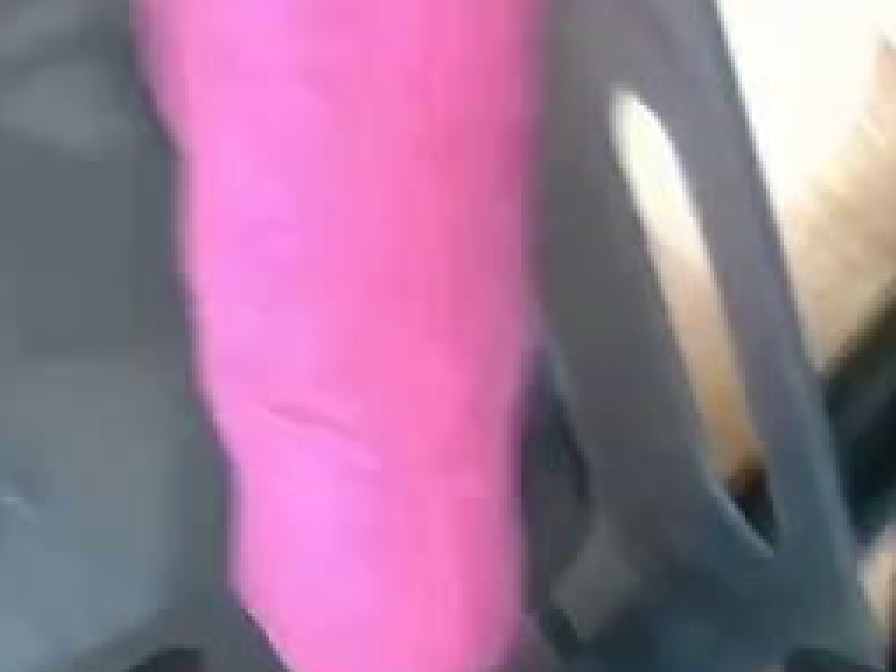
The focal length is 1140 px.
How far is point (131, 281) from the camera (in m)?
0.181
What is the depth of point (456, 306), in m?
0.134
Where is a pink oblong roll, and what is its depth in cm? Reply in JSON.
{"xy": [344, 302], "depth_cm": 13.1}
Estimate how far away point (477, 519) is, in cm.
15.0
